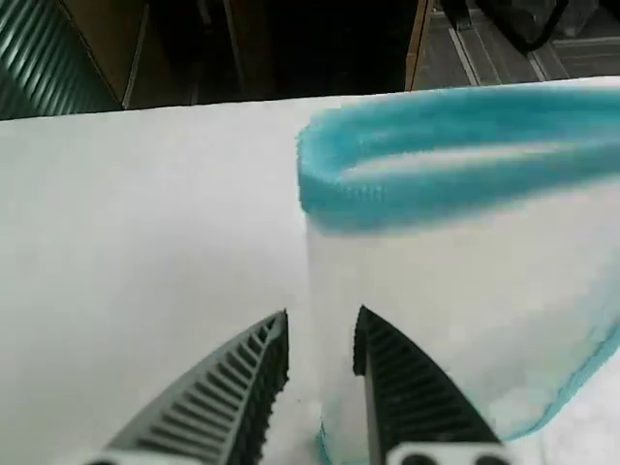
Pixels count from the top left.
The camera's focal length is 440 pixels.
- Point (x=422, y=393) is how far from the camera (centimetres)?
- 9.8 centimetres
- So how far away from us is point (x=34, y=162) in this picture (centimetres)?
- 40.3 centimetres
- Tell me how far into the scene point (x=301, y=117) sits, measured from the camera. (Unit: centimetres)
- 39.2 centimetres
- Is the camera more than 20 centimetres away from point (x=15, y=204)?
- Yep
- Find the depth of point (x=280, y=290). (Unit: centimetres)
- 30.9 centimetres
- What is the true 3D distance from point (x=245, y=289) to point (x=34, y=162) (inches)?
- 9.8 inches
